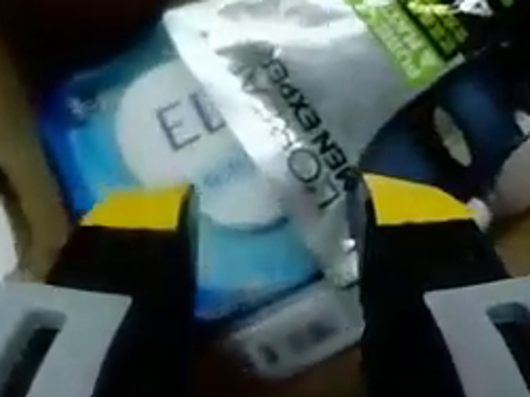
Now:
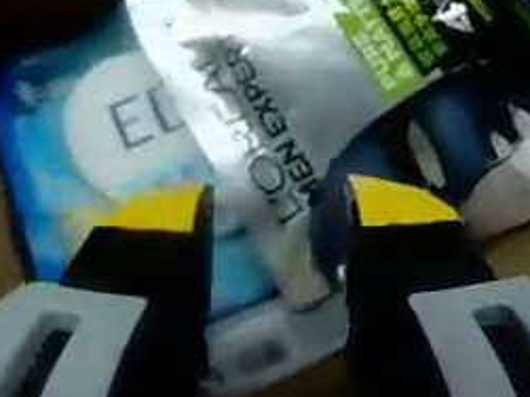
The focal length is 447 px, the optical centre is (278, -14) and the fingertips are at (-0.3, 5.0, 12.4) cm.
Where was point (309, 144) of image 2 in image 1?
[341, 134]
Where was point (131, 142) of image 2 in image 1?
[179, 144]
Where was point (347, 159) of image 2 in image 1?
[376, 147]
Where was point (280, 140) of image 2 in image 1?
[315, 133]
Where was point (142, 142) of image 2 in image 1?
[189, 143]
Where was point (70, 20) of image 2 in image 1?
[113, 37]
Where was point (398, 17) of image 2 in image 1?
[418, 9]
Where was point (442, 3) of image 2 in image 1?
out of view
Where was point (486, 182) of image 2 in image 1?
[514, 158]
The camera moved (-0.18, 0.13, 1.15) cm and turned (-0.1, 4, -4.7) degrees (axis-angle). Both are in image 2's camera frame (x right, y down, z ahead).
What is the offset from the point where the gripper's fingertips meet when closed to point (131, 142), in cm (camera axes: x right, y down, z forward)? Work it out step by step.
In image 1: (179, 144)
Lens distortion: too large to triangulate
Depth by eye ≈ 13.3 cm
Right of the camera ≈ -4.7 cm
Down from the camera ≈ 5.1 cm
From the fingertips = (right, down, depth) − fingertips = (-4.7, 5.1, 13.3) − (-0.3, 5.0, 12.4) = (-4.4, 0.1, 0.9) cm
Between the fingers? maybe
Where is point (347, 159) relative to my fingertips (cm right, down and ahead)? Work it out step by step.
In image 1: (376, 147)
Lens distortion: too large to triangulate
Depth by eye ≈ 13.5 cm
Right of the camera ≈ 2.2 cm
Down from the camera ≈ 5.6 cm
From the fingertips = (right, down, depth) − fingertips = (2.2, 5.6, 13.5) − (-0.3, 5.0, 12.4) = (2.5, 0.6, 1.1) cm
Between the fingers? maybe
